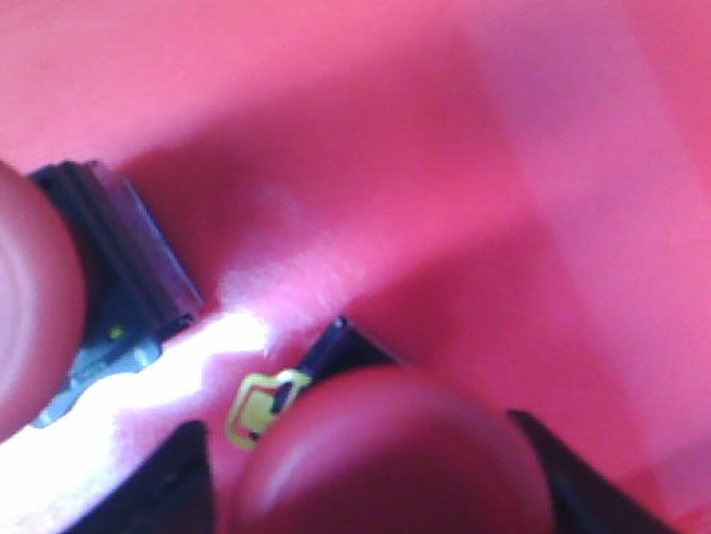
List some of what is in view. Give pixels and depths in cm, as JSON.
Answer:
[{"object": "red tray", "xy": [646, 119], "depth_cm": 16.2}]

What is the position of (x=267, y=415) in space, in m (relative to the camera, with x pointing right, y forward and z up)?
(-0.019, 0.151, -0.031)

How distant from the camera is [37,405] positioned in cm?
8.0

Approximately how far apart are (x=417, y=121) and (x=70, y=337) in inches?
3.82

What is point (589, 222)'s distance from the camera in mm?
160

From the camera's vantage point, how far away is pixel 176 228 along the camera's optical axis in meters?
0.153

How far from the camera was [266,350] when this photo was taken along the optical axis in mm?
153

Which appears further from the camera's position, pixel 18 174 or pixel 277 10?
pixel 277 10

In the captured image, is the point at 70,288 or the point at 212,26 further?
the point at 212,26

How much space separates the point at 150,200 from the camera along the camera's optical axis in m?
0.153

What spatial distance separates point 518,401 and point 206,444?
80 mm

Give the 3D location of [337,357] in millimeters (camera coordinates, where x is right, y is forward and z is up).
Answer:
(-4, 144, -18)

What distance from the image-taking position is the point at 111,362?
0.364 ft

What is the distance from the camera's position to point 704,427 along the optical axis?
163 mm

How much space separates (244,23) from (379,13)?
0.029m

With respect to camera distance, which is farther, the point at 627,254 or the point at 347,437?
the point at 627,254

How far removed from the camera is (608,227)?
0.161 meters

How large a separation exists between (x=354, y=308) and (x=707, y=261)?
3.22 inches
